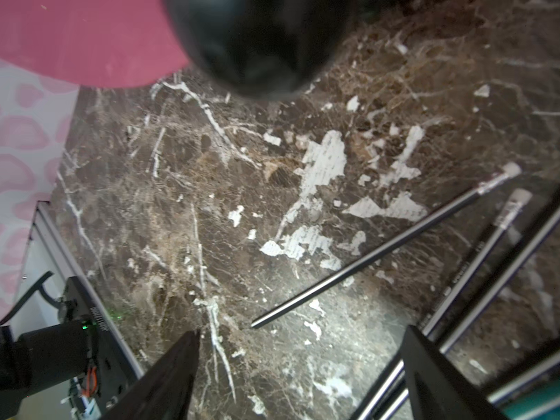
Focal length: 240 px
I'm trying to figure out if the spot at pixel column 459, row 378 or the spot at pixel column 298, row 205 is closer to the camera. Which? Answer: the spot at pixel column 459, row 378
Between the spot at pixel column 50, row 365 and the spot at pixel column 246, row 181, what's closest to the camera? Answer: the spot at pixel column 246, row 181
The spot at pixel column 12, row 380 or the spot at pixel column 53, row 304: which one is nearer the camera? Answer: the spot at pixel column 12, row 380
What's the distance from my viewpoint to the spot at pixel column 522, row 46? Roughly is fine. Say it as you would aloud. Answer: one hundred nineteen millimetres
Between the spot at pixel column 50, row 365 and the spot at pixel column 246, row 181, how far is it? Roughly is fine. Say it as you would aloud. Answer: three hundred eight millimetres
